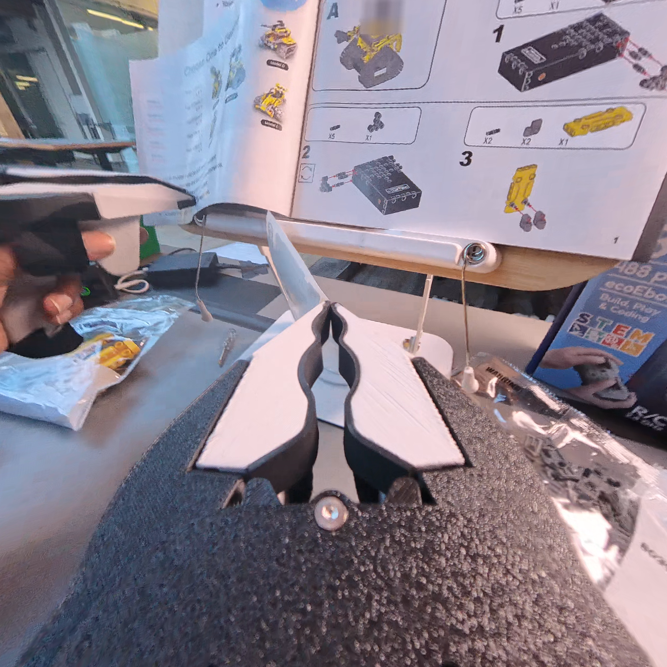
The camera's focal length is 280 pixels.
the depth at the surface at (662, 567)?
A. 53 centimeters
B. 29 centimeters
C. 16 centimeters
C
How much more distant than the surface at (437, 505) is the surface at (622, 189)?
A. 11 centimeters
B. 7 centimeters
B
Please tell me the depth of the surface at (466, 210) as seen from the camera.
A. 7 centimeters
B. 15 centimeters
B
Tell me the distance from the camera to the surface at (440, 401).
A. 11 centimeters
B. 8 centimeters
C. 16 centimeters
B
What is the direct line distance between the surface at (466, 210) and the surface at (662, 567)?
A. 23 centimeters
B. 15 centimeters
A
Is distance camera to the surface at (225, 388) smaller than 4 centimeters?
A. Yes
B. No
B
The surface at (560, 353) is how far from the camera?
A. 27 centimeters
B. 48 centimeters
A
